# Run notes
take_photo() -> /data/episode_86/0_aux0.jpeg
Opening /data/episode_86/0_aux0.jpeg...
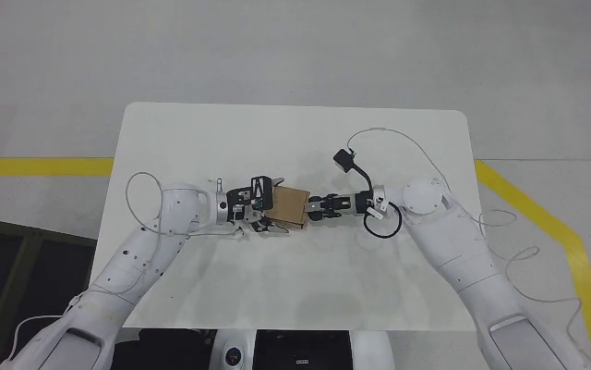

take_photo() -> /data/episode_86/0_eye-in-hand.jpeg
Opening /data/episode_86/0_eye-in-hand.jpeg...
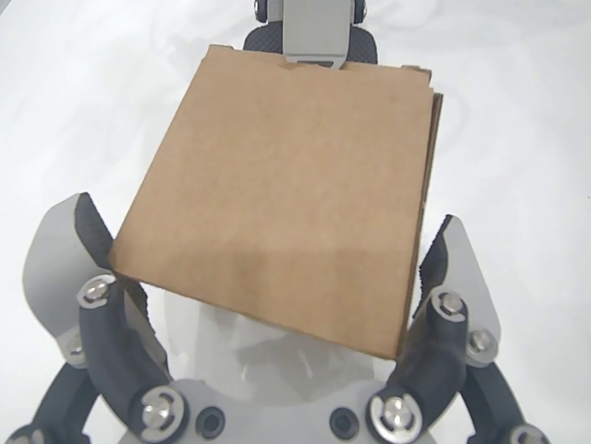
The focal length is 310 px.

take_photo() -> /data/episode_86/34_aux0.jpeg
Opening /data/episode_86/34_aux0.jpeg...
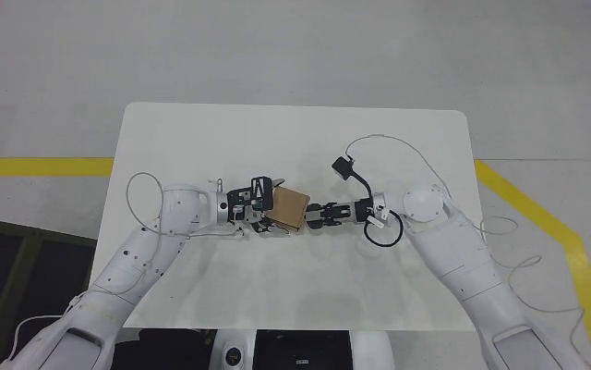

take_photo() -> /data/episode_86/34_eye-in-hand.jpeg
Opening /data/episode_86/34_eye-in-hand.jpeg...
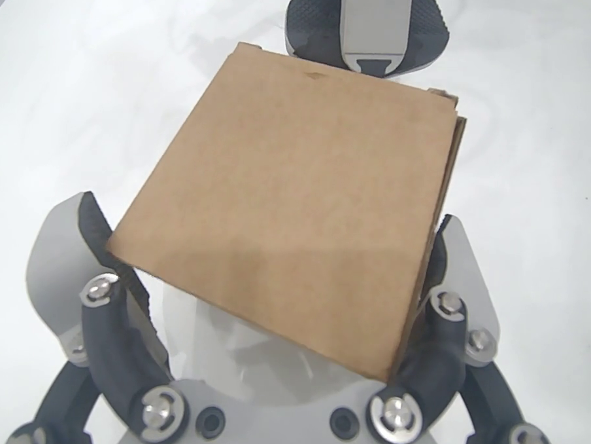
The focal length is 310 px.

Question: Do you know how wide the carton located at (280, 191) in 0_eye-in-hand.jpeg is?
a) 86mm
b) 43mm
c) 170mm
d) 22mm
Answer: a

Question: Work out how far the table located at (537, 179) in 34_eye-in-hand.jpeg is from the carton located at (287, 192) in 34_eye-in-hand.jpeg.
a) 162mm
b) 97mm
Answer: a

